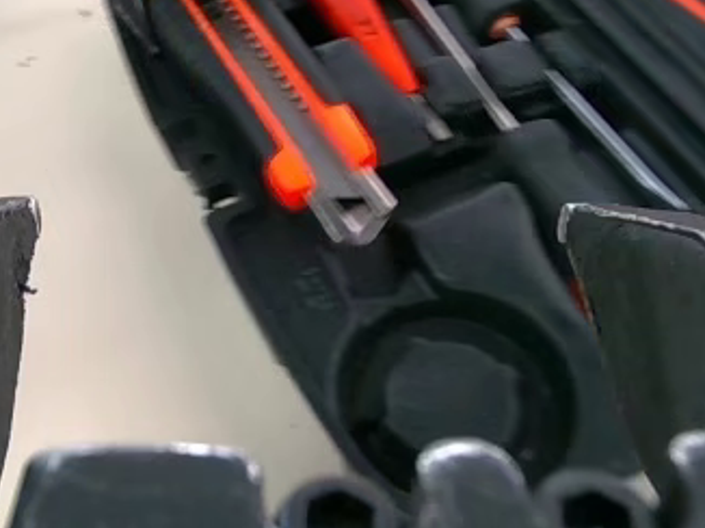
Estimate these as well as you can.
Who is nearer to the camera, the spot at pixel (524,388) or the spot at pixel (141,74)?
spot at pixel (524,388)

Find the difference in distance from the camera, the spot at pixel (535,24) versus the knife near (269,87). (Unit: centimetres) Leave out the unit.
4.6

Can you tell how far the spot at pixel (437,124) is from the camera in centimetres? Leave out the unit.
26.2

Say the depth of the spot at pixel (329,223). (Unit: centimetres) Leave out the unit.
22.4

